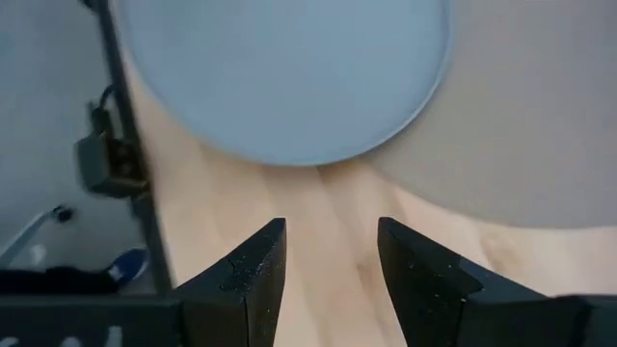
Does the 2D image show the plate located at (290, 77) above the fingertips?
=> Yep.
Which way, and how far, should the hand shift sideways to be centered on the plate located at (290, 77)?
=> Something like 2.6 centimetres left.
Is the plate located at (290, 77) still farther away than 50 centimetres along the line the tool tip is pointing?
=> nope
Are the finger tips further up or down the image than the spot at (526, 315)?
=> The finger tips are further up in the image.
